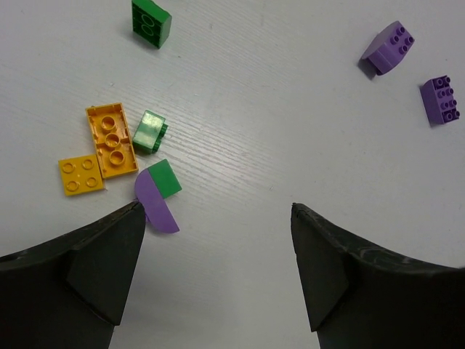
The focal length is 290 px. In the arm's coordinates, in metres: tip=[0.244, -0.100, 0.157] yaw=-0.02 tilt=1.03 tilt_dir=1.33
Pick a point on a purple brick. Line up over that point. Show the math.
Purple brick: pixel (388, 49)
Going straight down, the gripper lands at: (173, 208)
Offset right in the picture ≈ 0.240 m
Offset up in the picture ≈ 0.187 m
Picture right, in the arm's axes = (cos(yaw), sin(yaw)) = (cos(-0.02), sin(-0.02)) = (1.000, -0.020)
Picture up, in the arm's axes = (-sin(yaw), cos(yaw)) = (0.020, 1.000)
Move = offset right * picture right + offset up * picture up = 0.240 * (1.000, -0.020) + 0.187 * (0.020, 1.000) = (0.244, 0.182) m
Goal = tip + move = (0.244, -0.100) + (0.244, 0.182) = (0.488, 0.082) m
Length of the move = sqrt(0.244^2 + 0.182^2) = 0.304 m
Lined up before moving (within 0.02 m)? 0.304 >= 0.02, so no
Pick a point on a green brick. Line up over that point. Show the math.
Green brick: pixel (165, 179)
Going straight down, the gripper lands at: (173, 208)
Offset right in the picture ≈ -0.013 m
Offset up in the picture ≈ 0.026 m
Picture right, in the arm's axes = (cos(yaw), sin(yaw)) = (cos(-0.02), sin(-0.02)) = (1.000, -0.020)
Picture up, in the arm's axes = (-sin(yaw), cos(yaw)) = (0.020, 1.000)
Move = offset right * picture right + offset up * picture up = -0.013 * (1.000, -0.020) + 0.026 * (0.020, 1.000) = (-0.012, 0.026) m
Goal = tip + move = (0.244, -0.100) + (-0.012, 0.026) = (0.232, -0.074) m
Length of the move = sqrt((-0.012)^2 + 0.026^2) = 0.029 m
Lined up before moving (within 0.02 m)? 0.029 >= 0.02, so no
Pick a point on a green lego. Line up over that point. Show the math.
Green lego: pixel (150, 19)
Going straight down, the gripper lands at: (173, 208)
Offset right in the picture ≈ -0.030 m
Offset up in the picture ≈ 0.169 m
Picture right, in the arm's axes = (cos(yaw), sin(yaw)) = (cos(-0.02), sin(-0.02)) = (1.000, -0.020)
Picture up, in the arm's axes = (-sin(yaw), cos(yaw)) = (0.020, 1.000)
Move = offset right * picture right + offset up * picture up = -0.030 * (1.000, -0.020) + 0.169 * (0.020, 1.000) = (-0.027, 0.170) m
Goal = tip + move = (0.244, -0.100) + (-0.027, 0.170) = (0.217, 0.070) m
Length of the move = sqrt((-0.027)^2 + 0.170^2) = 0.172 m
Lined up before moving (within 0.02 m)? 0.172 >= 0.02, so no
